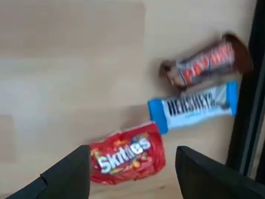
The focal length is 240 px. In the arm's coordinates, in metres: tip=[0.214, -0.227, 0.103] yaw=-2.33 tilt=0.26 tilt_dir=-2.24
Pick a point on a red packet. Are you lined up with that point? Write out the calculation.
Red packet: at (126, 157)
Where the gripper would land: (97, 98)
Gap right in the image ≈ 0.023 m
Gap up in the image ≈ -0.052 m
Image right, in the arm's axes = (cos(yaw), sin(yaw)) = (cos(-2.33), sin(-2.33)) = (-0.688, -0.725)
Image up, in the arm's axes = (-sin(yaw), cos(yaw)) = (0.725, -0.688)
Move = gap right · image right + gap up · image up = 0.023 · (-0.688, -0.725) + (-0.052) · (0.725, -0.688) = (-0.054, 0.019) m
Goal = tip + move = (0.214, -0.227) + (-0.054, 0.019) = (0.160, -0.208) m
Distance to move = √((-0.054)² + 0.019²) = 0.057 m
Lined up (within 0.02 m)? 0.057 ≥ 0.02, so no
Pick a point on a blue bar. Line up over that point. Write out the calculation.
Blue bar: at (193, 105)
Where the gripper would land: (97, 98)
Gap right in the image ≈ 0.091 m
Gap up in the image ≈ -0.012 m
Image right, in the arm's axes = (cos(yaw), sin(yaw)) = (cos(-2.33), sin(-2.33)) = (-0.688, -0.725)
Image up, in the arm's axes = (-sin(yaw), cos(yaw)) = (0.725, -0.688)
Move = gap right · image right + gap up · image up = 0.091 · (-0.688, -0.725) + (-0.012) · (0.725, -0.688) = (-0.071, -0.058) m
Goal = tip + move = (0.214, -0.227) + (-0.071, -0.058) = (0.143, -0.285) m
Distance to move = √((-0.071)² + (-0.058)²) = 0.092 m
Lined up to begin with (within 0.02 m)? 0.092 ≥ 0.02, so no
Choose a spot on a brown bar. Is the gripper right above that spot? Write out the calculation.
Brown bar: at (205, 60)
Where the gripper would land: (97, 98)
Gap right in the image ≈ 0.096 m
Gap up in the image ≈ 0.031 m
Image right, in the arm's axes = (cos(yaw), sin(yaw)) = (cos(-2.33), sin(-2.33)) = (-0.688, -0.725)
Image up, in the arm's axes = (-sin(yaw), cos(yaw)) = (0.725, -0.688)
Move = gap right · image right + gap up · image up = 0.096 · (-0.688, -0.725) + 0.031 · (0.725, -0.688) = (-0.044, -0.091) m
Goal = tip + move = (0.214, -0.227) + (-0.044, -0.091) = (0.170, -0.318) m
Distance to move = √((-0.044)² + (-0.091)²) = 0.101 m
Lined up (within 0.02 m)? 0.101 ≥ 0.02, so no
